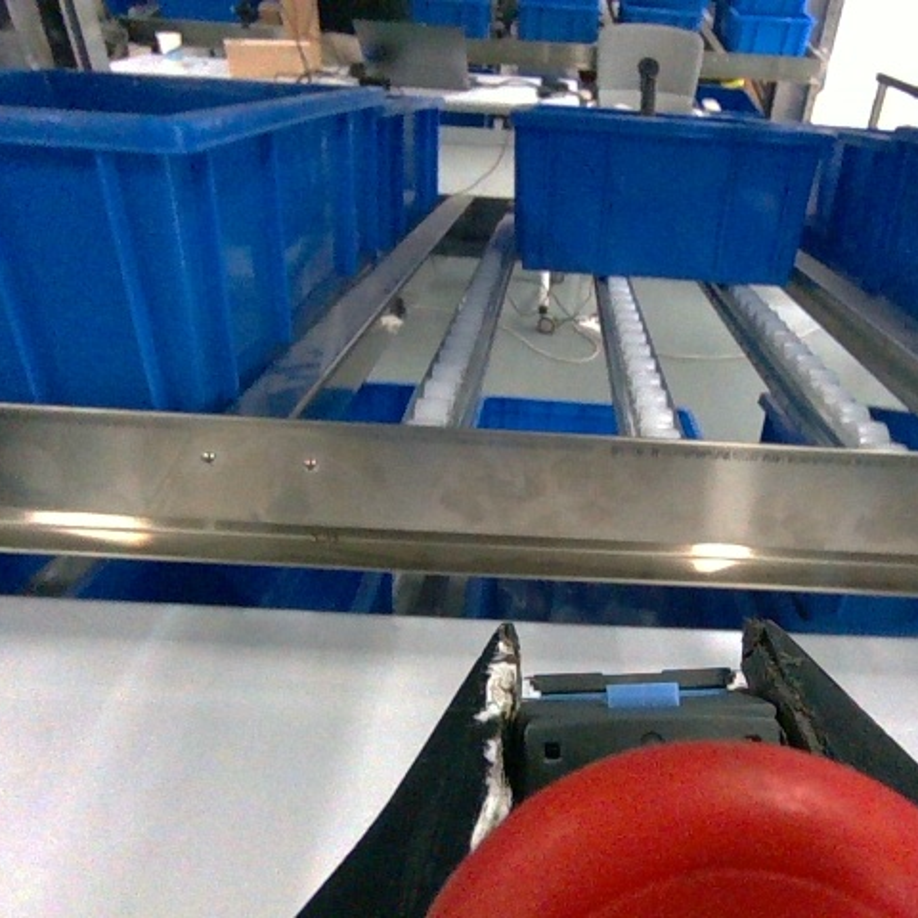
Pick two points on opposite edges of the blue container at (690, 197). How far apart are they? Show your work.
Physical span ≈ 31.5 cm
Edge pixels: (517, 187), (805, 204)
Span in pixels = √((805 - 517)² + (204 - 187)²) = 289 px
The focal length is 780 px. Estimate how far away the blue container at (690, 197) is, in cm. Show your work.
Depth = focal length × physical span / span in pixels = 780 × 31.5 / 289 = 85.0 cm
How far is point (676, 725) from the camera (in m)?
0.092
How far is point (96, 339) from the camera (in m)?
0.407
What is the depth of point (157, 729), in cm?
46.3
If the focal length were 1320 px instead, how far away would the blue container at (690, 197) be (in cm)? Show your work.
Depth = focal length × physical span / span in pixels = 1320 × 31.5 / 289 = 143.9 cm
